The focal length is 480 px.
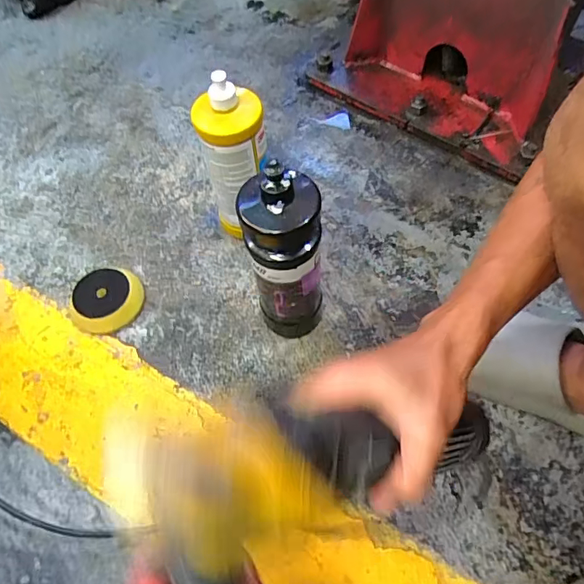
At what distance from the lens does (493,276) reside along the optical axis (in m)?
0.34

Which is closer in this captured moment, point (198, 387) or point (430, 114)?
point (198, 387)

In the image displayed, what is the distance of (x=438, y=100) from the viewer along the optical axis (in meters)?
0.82

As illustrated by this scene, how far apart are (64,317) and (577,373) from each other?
642 millimetres

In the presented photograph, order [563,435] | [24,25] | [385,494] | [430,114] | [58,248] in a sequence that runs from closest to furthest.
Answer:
[385,494] < [563,435] < [58,248] < [430,114] < [24,25]

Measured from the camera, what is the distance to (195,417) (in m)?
0.60

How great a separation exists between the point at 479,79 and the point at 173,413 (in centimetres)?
71.9

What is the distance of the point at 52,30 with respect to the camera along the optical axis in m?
0.97

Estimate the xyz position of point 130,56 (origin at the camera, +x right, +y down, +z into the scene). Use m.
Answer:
(-0.306, -0.445, 0.916)

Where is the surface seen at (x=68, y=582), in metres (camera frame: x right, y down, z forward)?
(-0.240, 0.312, 0.517)

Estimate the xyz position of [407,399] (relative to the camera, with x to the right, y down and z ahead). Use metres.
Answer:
(0.074, 0.069, 0.305)

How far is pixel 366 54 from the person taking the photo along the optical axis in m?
0.90

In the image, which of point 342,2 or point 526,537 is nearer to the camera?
point 526,537

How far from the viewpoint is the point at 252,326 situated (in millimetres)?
648

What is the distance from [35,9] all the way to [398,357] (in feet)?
3.55

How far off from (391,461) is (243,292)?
411 mm

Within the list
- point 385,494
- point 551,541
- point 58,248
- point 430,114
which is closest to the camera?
point 385,494

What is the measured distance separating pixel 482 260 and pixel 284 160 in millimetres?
504

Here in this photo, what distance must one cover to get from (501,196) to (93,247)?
2.062ft

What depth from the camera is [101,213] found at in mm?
752

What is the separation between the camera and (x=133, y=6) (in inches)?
39.74

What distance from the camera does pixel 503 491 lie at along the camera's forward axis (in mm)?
531

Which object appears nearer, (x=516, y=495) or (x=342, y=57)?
(x=516, y=495)
